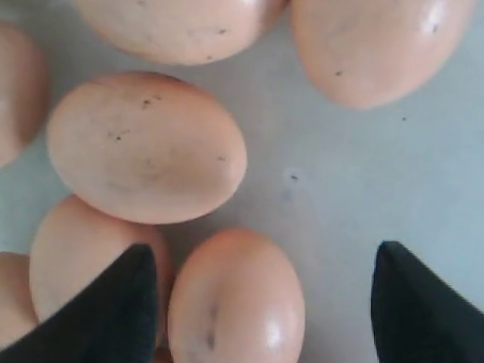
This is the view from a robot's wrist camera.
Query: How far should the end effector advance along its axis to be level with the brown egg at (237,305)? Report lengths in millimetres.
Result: The brown egg at (237,305) is 16 millimetres ahead.
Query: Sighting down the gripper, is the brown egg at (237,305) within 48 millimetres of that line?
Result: Yes
